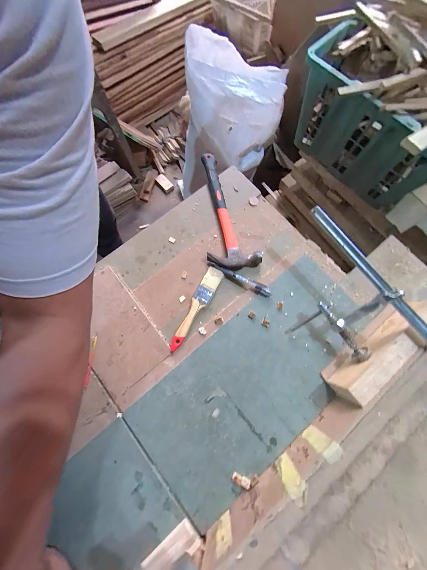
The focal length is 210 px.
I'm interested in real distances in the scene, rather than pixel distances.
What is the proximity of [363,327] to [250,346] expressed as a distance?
0.686 ft

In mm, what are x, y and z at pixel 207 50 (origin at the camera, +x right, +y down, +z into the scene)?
(-21, -804, 714)

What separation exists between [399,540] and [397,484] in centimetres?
7.5

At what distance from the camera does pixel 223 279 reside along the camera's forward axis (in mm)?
407

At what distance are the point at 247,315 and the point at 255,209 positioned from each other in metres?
0.229

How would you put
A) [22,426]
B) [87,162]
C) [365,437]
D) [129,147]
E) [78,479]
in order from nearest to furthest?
[87,162] → [22,426] → [365,437] → [78,479] → [129,147]

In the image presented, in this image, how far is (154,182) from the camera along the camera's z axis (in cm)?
139.4

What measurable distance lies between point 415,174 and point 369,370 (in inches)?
17.37

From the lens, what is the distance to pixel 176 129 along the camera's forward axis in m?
1.601

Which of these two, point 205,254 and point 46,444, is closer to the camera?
point 46,444

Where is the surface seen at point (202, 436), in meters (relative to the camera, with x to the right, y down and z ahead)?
(-0.018, 0.245, 0.337)

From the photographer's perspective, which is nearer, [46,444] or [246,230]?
[46,444]

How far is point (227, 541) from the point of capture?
27.0cm

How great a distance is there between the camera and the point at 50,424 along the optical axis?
196mm

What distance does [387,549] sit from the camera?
0.334 metres

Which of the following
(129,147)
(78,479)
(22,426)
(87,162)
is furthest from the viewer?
(129,147)

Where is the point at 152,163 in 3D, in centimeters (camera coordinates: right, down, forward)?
(-41.0, -81.5, 139.9)

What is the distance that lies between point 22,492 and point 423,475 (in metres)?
0.599

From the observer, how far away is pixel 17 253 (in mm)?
158

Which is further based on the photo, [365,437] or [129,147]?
[129,147]

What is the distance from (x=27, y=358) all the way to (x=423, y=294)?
61.0 centimetres

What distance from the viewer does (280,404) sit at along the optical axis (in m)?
0.348

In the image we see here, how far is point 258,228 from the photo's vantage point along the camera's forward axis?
0.431 m
